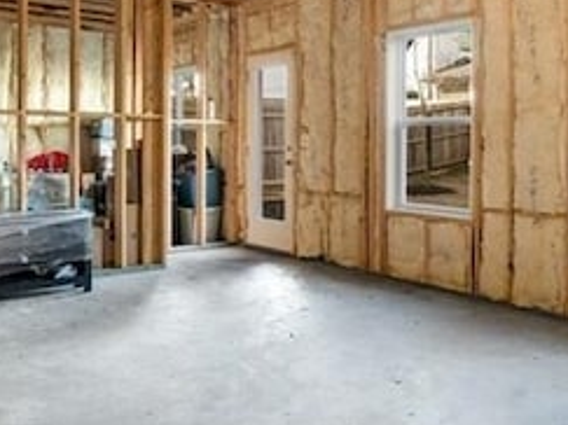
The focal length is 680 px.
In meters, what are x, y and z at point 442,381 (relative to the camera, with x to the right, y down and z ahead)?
(0.78, 0.80, 3.37)

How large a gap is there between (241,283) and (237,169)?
84.4 inches

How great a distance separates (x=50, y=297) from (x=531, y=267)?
3.52m

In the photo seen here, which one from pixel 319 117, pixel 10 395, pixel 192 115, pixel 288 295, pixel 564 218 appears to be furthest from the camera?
pixel 192 115

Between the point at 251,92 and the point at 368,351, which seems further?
the point at 251,92

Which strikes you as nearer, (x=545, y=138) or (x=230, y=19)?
(x=545, y=138)

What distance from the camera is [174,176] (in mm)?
7877

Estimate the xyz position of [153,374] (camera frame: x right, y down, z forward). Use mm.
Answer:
(-641, 790, 3585)

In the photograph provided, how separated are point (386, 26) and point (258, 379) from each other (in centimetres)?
332

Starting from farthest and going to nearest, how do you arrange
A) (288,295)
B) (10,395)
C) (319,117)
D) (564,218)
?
(319,117)
(288,295)
(564,218)
(10,395)

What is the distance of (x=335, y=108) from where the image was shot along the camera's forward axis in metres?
6.23

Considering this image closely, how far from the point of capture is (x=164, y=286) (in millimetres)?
5714

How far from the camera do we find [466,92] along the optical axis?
931 cm

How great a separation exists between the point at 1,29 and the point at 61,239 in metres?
4.49

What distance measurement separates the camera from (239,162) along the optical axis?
7.56m

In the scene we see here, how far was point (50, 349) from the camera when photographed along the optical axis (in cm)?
405

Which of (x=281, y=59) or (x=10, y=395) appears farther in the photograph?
(x=281, y=59)

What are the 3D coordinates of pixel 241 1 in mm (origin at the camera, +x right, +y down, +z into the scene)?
(-453, -2334, 7302)

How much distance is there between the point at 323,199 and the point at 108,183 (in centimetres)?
208

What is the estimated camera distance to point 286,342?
407 cm

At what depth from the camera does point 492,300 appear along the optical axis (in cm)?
494

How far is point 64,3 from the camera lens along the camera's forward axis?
310 inches

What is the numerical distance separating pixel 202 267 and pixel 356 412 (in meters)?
3.61
